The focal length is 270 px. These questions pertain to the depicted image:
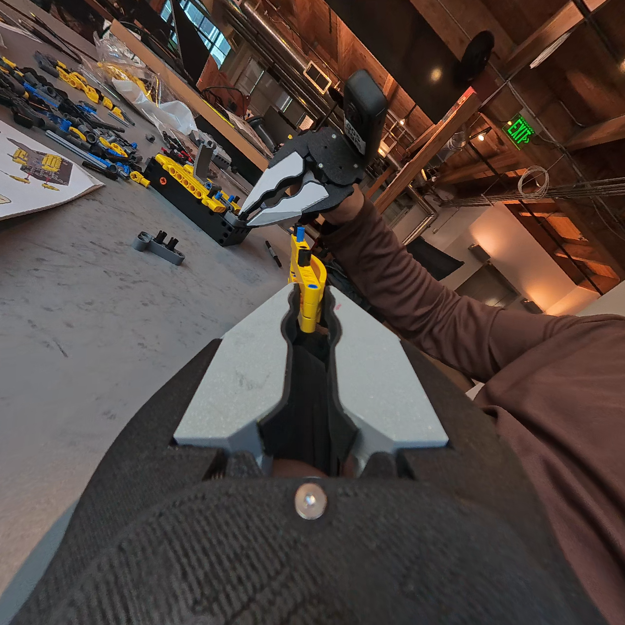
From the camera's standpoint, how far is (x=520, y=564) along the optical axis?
0.043 metres

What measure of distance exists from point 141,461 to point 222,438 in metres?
0.017

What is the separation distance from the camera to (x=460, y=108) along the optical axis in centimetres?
337.7

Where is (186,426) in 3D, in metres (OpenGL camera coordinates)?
(-0.031, -0.028, -0.067)

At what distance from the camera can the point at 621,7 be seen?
2218 millimetres

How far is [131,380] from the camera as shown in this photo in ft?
0.368

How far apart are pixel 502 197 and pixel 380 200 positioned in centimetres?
240.3

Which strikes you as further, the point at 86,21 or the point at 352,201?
the point at 86,21

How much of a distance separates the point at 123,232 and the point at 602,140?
4591 millimetres

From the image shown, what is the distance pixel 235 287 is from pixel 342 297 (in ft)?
0.483

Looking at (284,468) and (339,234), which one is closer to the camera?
(284,468)

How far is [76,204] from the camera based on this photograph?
6.78 inches

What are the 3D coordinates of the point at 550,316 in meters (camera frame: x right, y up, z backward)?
(0.334, -0.005, -0.376)

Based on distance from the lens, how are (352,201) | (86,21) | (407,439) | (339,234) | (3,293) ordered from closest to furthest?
(407,439), (3,293), (352,201), (339,234), (86,21)

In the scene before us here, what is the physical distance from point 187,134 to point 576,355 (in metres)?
0.689

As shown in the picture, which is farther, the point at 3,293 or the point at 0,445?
the point at 3,293

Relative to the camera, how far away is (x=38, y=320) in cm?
10.5

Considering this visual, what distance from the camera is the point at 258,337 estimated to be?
9.5 cm

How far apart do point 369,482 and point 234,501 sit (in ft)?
0.084

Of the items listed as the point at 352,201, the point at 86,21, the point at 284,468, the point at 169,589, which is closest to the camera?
the point at 169,589

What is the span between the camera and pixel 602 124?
119.00 inches

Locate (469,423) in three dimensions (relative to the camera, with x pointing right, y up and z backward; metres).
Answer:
(0.039, -0.028, -0.067)

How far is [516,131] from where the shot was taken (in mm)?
3351
